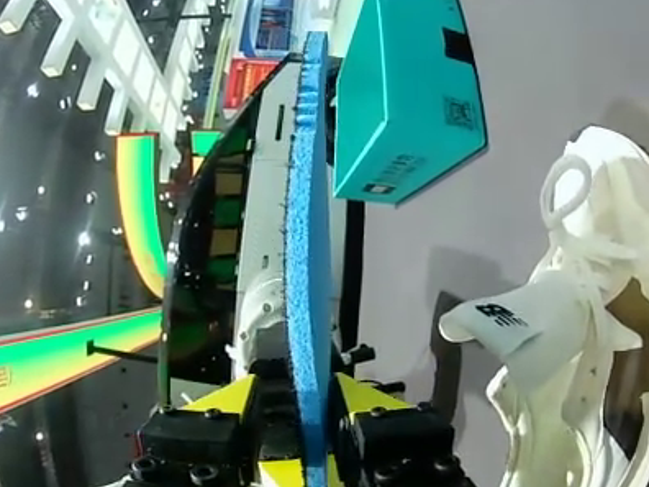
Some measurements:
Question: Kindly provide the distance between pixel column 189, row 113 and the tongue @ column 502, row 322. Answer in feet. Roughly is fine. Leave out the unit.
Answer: 25

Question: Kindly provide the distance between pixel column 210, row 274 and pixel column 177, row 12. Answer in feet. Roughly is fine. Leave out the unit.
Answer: 23

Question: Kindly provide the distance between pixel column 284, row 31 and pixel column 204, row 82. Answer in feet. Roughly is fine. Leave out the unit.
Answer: 7

